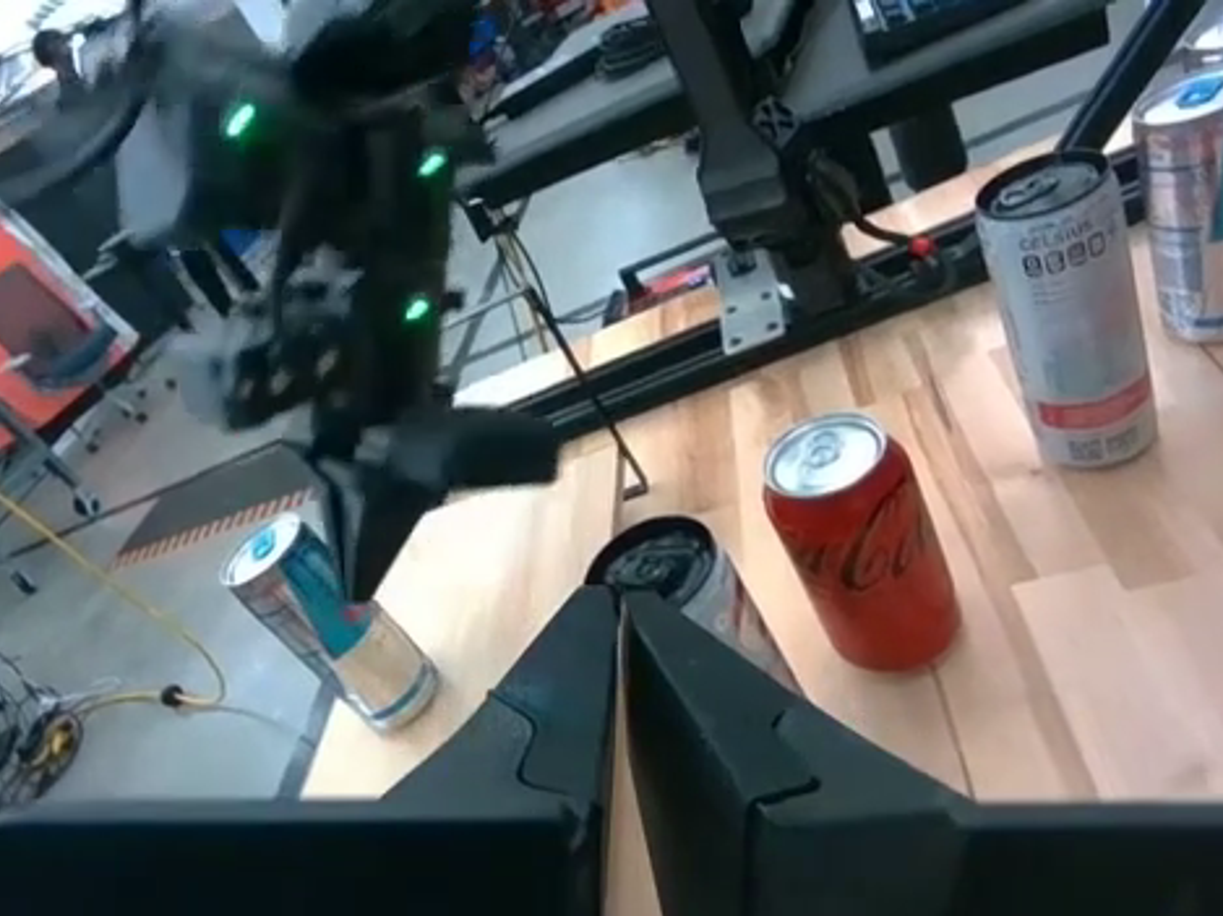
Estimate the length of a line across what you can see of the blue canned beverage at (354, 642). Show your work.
Physical size ≈ 13.9 cm
Opposite edges: (251, 540), (421, 709)
Apparent size = √((421 - 251)² + (709 - 540)²) = 240 px
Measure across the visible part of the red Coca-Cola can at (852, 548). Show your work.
Physical size ≈ 6.1 cm
Opposite edges: (796, 569), (929, 521)
Apparent size = √((929 - 796)² + (569 - 521)²) = 141 px
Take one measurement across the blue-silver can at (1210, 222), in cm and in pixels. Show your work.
Physical size ≈ 14.1 cm
Opposite edges: (1198, 73), (1221, 340)
Apparent size = √((1221 - 1198)² + (340 - 73)²) = 268 px
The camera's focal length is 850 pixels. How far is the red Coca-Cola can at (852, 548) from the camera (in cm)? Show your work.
Depth = focal length · physical size / apparent size = 850 · 6.1 / 141 = 36.8 cm
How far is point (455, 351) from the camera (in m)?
3.539
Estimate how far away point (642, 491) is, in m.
0.622
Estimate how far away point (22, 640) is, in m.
3.525
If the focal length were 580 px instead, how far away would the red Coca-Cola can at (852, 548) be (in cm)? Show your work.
Depth = focal length · physical size / apparent size = 580 · 6.1 / 141 = 25.1 cm
